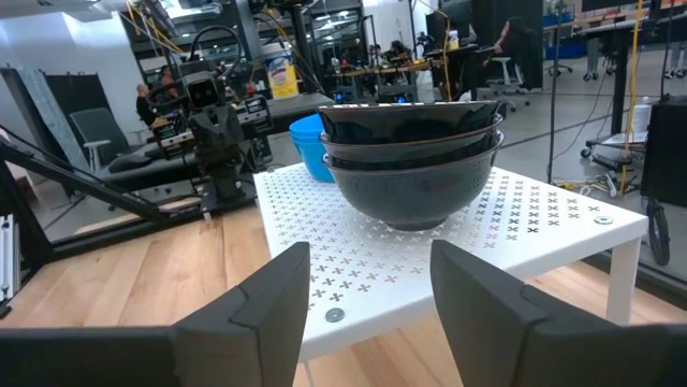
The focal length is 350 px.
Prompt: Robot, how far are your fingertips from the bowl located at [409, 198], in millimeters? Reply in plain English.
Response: The distance separating the bowl located at [409, 198] from the fingertips is 96 mm.

